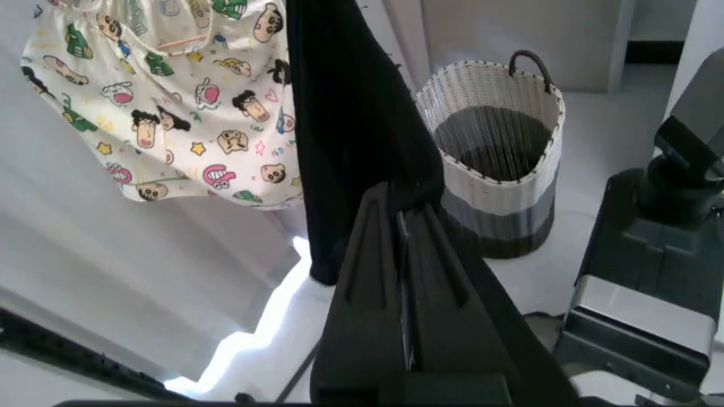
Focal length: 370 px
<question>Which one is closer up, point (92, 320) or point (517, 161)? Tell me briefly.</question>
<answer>The closer one is point (92, 320).</answer>
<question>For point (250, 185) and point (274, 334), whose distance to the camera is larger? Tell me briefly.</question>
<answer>My answer is point (274, 334).</answer>
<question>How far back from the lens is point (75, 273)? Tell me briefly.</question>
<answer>I'd say 88.9 centimeters.</answer>
